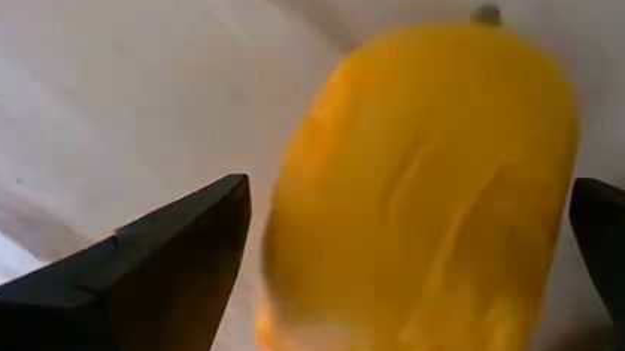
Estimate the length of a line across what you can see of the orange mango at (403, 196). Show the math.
Physical size ≈ 5.5 cm
Edges: (275, 189), (564, 206)
Size in the image = √((564 - 275)² + (206 - 189)²) = 289 px
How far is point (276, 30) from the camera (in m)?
0.120
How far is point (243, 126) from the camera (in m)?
0.127
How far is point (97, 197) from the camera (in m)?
0.132
